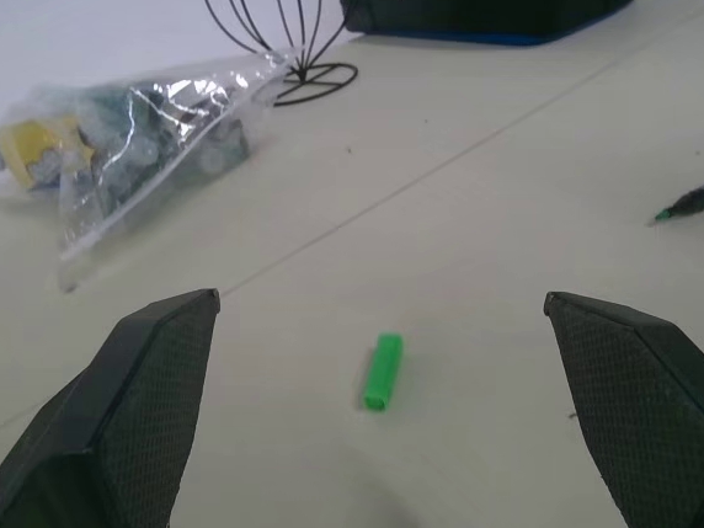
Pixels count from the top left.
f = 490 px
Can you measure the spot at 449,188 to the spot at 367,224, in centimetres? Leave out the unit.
6
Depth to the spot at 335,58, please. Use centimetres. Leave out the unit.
64
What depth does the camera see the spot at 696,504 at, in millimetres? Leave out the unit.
61
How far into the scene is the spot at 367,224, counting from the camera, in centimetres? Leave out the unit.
30
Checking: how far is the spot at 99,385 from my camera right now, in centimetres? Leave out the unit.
6
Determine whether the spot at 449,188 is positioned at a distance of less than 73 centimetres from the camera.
yep
